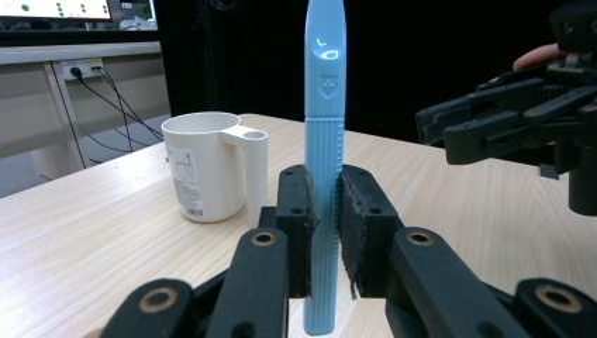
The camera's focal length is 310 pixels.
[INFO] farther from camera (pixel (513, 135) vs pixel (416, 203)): Pixel (416, 203).
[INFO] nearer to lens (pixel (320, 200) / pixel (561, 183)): Pixel (320, 200).
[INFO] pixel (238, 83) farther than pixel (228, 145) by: 104.5 centimeters.
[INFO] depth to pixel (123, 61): 147.2 centimeters.
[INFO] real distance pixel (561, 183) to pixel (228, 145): 43.9 centimeters.
